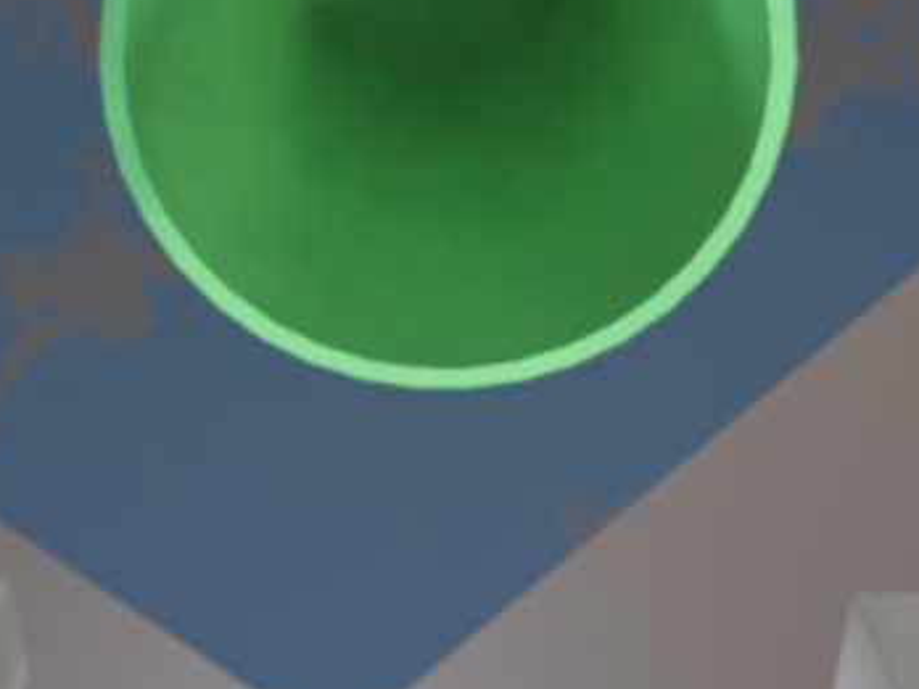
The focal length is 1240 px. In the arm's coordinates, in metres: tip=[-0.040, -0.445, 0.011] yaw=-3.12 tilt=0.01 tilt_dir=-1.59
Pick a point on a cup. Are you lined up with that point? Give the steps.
Cup: pixel (447, 51)
Going straight down, the gripper lands at: (430, 297)
Error right in the picture: about 0.003 m
Error up in the picture: about 0.016 m
Picture right, in the arm's axes = (cos(yaw), sin(yaw)) = (cos(-3.12), sin(-3.12)) = (-1.000, -0.022)
Picture up, in the arm's axes = (-sin(yaw), cos(yaw)) = (0.022, -1.000)
Move = error right * picture right + error up * picture up = 0.003 * (-1.000, -0.022) + 0.016 * (0.022, -1.000) = (-0.003, -0.016) m
Target = tip + move = (-0.040, -0.445) + (-0.003, -0.016) = (-0.043, -0.461) m
Distance to move = sqrt((-0.003)^2 + (-0.016)^2) = 0.016 m
Lined up (within 0.02 m)? 0.016 < 0.02, so yes
